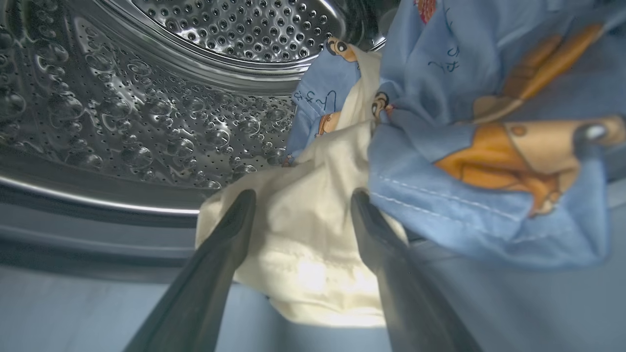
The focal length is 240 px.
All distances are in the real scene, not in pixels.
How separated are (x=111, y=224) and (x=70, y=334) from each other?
47 mm

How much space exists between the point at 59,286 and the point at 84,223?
0.03m

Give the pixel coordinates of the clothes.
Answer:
(313, 235)

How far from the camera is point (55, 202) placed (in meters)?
0.11

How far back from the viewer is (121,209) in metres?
0.12

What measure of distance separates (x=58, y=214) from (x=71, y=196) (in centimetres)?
1.1

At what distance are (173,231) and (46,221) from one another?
0.05 m

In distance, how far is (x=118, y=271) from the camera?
10.6cm

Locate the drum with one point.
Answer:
(146, 127)

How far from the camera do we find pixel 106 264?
0.348ft

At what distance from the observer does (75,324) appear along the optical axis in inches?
3.55

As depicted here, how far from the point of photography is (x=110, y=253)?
10.8cm

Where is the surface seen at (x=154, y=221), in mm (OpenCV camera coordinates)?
(-82, 27, 124)

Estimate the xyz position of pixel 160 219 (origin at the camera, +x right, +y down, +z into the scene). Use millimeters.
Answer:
(-81, 26, 126)

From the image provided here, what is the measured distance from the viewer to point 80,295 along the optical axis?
96 mm

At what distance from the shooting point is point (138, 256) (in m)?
0.11
